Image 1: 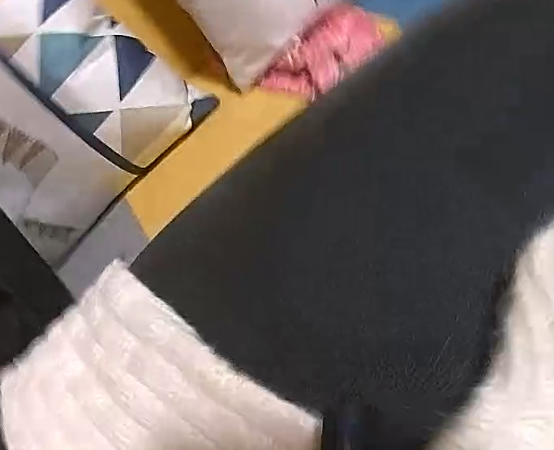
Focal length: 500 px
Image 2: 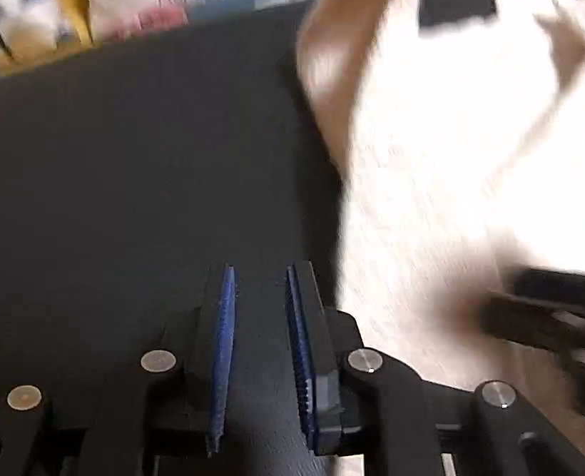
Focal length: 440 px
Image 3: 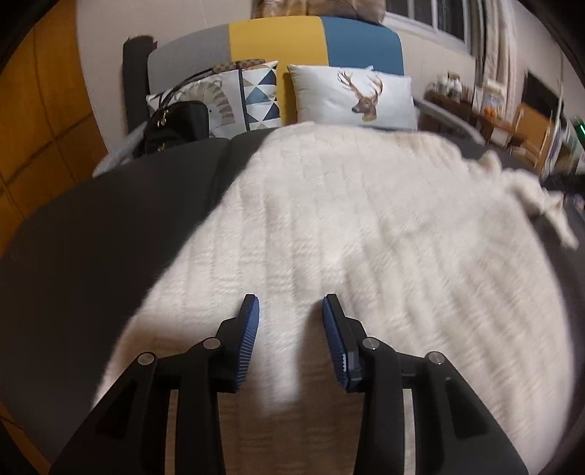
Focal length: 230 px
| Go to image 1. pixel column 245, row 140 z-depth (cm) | 56 |
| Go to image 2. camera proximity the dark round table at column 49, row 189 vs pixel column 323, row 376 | pixel column 323, row 376 |
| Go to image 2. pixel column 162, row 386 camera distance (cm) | 8 |
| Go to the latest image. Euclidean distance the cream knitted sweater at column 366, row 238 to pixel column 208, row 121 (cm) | 69 |
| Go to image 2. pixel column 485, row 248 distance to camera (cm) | 21 |
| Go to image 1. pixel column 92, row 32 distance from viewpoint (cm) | 54 |
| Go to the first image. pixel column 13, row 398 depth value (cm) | 25 |
